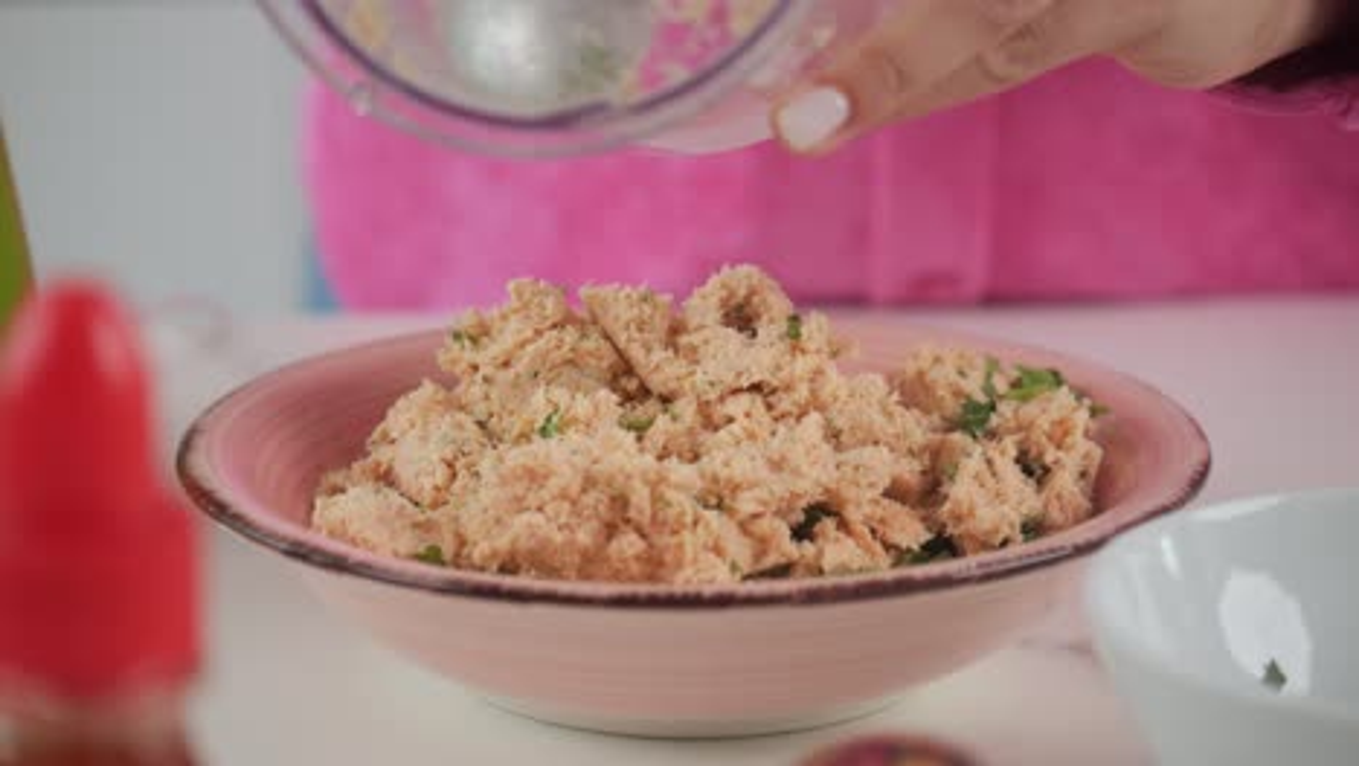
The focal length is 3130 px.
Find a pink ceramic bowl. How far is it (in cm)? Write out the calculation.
Position in the image: (660, 625)
Edge pixels: (198, 503), (1183, 503)
Apparent size = 1183 - 198 = 985 px
True size: about 19.6 cm
Depth = focal length * true size / apparent size = 3130 * 19.6 / 985 = 62.3 cm
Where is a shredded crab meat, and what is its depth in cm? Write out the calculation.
Position in the image: (707, 448)
Edge pixels: (335, 471), (1102, 454)
Apparent size = sqrt((1102 - 335)^2 + (471 - 454)^2) = 767 px
True size: about 16.8 cm
Depth = focal length * true size / apparent size = 3130 * 16.8 / 767 = 68.6 cm
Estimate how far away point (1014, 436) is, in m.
0.703
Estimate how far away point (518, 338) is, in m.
0.717
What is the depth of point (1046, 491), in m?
0.687
